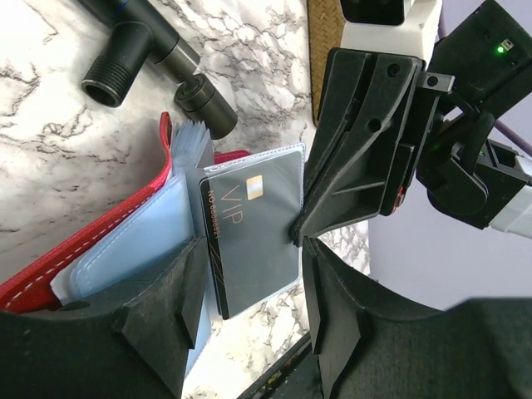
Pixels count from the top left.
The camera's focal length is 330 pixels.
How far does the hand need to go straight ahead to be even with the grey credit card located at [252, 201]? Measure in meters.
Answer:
0.017 meters
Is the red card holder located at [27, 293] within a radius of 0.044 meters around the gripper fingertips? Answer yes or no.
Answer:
No
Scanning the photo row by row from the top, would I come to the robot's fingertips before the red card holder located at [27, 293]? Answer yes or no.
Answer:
Yes
